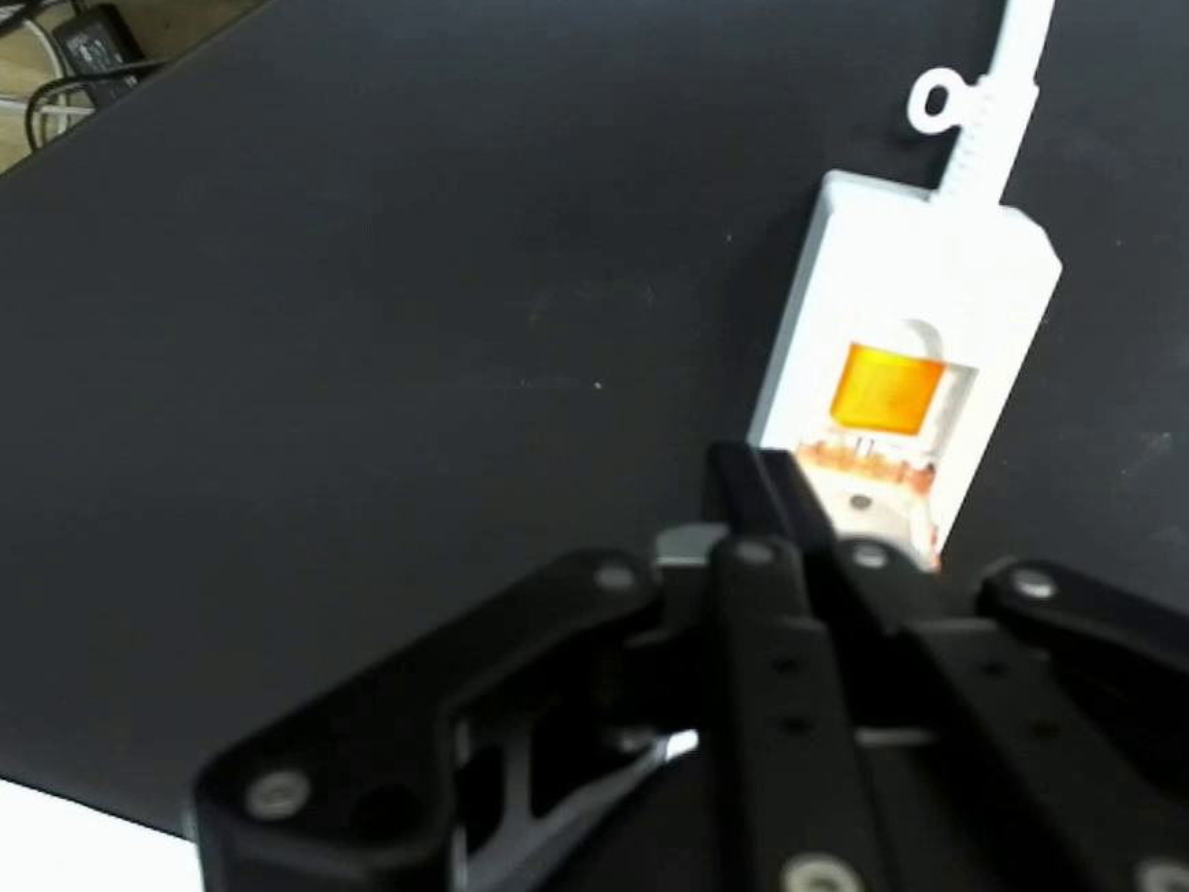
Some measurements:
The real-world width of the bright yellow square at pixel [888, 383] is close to 0.8 inches.
